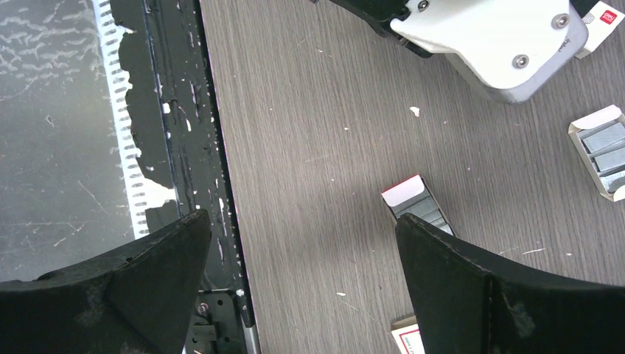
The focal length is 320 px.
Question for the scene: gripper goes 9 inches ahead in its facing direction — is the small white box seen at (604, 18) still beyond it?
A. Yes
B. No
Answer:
B.
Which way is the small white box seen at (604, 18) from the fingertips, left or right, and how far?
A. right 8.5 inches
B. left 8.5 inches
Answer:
A.
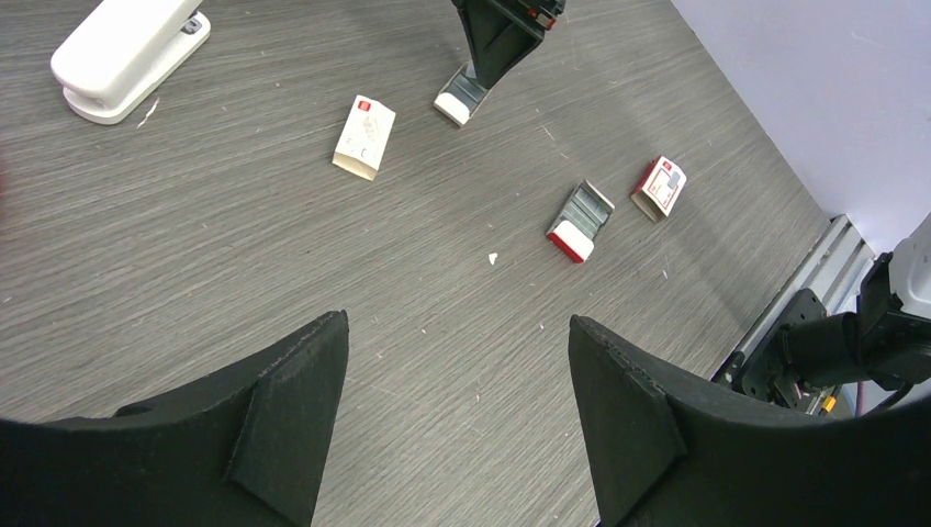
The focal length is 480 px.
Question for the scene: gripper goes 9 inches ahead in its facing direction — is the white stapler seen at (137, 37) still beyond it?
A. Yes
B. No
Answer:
B.
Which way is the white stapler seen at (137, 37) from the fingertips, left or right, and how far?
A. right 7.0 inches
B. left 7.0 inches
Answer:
B.
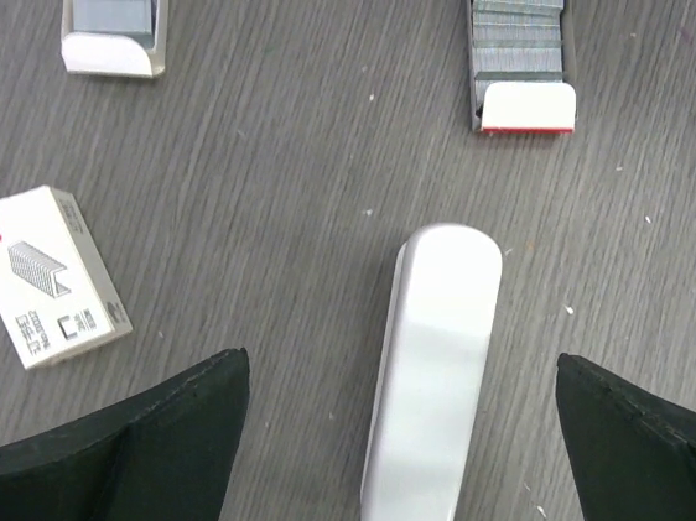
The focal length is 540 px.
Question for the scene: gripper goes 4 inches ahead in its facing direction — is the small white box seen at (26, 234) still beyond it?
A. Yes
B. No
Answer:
B.
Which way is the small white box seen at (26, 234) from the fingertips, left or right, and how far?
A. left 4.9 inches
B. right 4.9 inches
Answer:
A.
